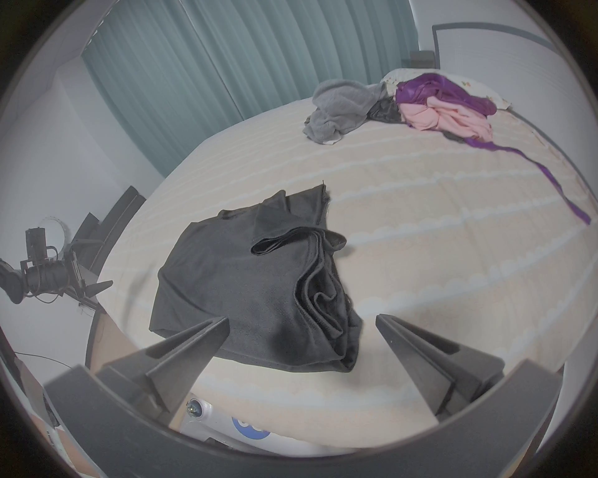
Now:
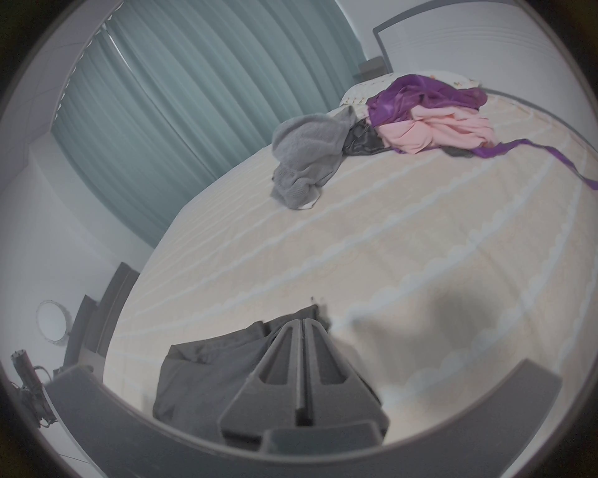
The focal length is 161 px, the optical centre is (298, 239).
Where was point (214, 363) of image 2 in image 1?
[240, 216]
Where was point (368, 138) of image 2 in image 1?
[390, 111]
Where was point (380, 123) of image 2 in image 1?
[401, 102]
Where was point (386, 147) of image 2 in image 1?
[402, 121]
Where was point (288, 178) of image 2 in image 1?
[322, 119]
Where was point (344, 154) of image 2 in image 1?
[368, 118]
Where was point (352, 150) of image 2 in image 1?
[375, 116]
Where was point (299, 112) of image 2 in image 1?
[340, 77]
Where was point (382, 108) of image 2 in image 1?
[406, 91]
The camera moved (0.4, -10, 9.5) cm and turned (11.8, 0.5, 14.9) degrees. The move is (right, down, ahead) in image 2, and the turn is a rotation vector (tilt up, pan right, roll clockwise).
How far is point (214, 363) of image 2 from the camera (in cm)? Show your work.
Same point in image 1: (240, 216)
Lens distortion: too large to triangulate
Depth by eye ≈ 14.0 cm
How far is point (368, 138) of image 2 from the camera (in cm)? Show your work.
Same point in image 1: (390, 111)
Lens distortion: too large to triangulate
Depth by eye ≈ 29.7 cm
